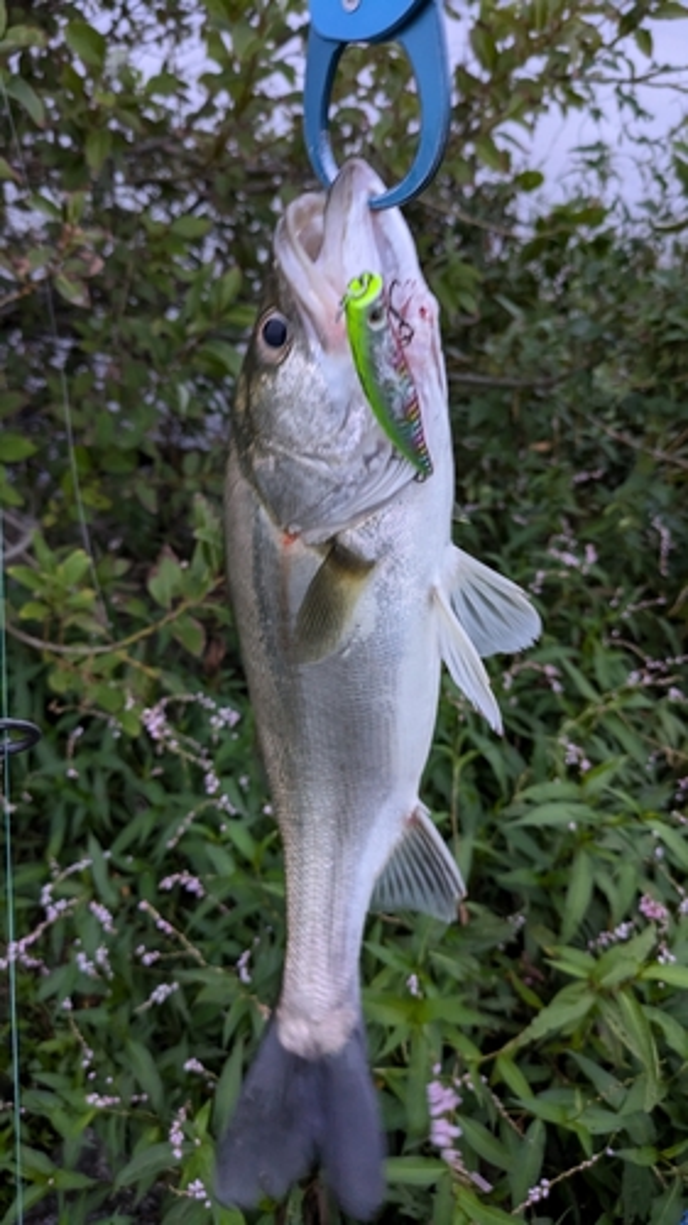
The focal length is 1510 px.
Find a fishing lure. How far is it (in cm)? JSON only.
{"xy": [385, 366], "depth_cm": 56.4}
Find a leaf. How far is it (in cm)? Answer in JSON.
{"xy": [635, 1040], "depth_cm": 77.7}
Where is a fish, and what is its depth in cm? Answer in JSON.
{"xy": [341, 674], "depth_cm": 64.3}
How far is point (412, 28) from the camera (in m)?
0.533
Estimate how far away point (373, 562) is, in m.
0.628
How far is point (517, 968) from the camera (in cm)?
97.5
